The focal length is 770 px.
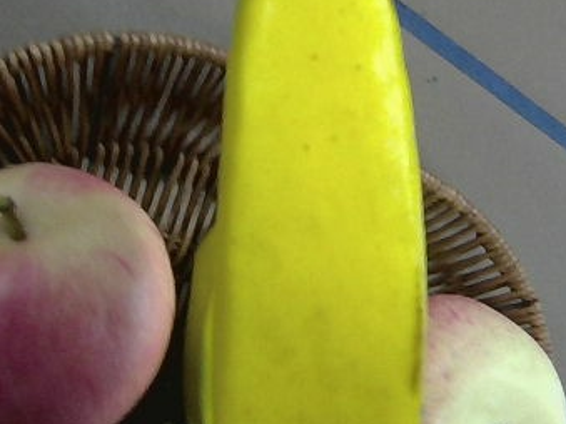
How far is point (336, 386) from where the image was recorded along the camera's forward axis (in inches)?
4.38

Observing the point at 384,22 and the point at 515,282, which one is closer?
the point at 384,22

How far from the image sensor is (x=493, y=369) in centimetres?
28.8

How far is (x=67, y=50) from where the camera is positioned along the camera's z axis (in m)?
0.23

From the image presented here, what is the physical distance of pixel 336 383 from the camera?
11.1 centimetres

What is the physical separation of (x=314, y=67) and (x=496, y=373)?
200mm

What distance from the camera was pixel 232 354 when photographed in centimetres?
11.4

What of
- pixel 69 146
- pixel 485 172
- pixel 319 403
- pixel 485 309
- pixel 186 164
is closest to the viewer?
pixel 319 403

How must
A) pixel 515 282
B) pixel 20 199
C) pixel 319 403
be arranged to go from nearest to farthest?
1. pixel 319 403
2. pixel 20 199
3. pixel 515 282

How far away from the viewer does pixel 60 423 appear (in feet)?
0.65

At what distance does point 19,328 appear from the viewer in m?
0.19

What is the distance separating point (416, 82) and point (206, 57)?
135 mm

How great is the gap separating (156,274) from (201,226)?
3.36 inches

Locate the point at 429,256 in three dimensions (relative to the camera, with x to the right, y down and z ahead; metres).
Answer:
(0.063, 0.018, 0.339)

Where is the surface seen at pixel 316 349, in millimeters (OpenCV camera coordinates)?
(5, 19, 111)

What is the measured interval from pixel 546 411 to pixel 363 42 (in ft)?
0.70

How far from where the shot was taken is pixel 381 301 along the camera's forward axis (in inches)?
4.40

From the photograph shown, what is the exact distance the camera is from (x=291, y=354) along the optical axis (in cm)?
11.1

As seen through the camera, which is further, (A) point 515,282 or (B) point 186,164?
(A) point 515,282

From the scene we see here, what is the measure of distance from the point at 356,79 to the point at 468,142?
0.27 meters

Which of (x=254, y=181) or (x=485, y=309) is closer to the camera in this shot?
(x=254, y=181)

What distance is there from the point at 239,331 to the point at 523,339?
214mm

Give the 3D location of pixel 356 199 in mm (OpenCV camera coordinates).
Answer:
(11, -2, 113)
